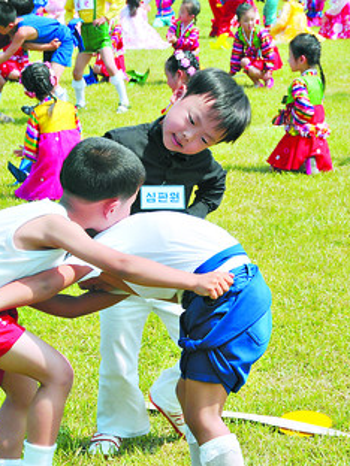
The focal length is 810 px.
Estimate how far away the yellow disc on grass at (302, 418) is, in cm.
379.3
